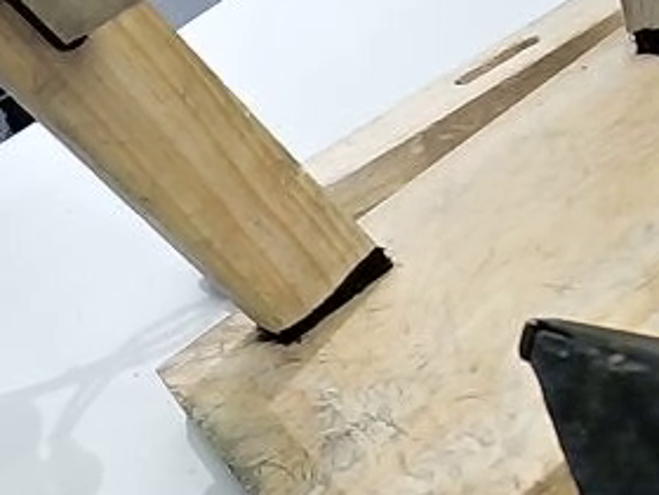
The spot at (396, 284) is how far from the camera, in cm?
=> roughly 19.5 cm
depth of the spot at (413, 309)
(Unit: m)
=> roughly 0.185 m
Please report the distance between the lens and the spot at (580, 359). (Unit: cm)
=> roughly 8.9 cm
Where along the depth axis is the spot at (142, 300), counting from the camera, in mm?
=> roughly 288 mm
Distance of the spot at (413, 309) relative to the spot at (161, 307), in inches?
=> roughly 5.1 in
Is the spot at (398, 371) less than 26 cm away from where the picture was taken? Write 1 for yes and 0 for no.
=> 1
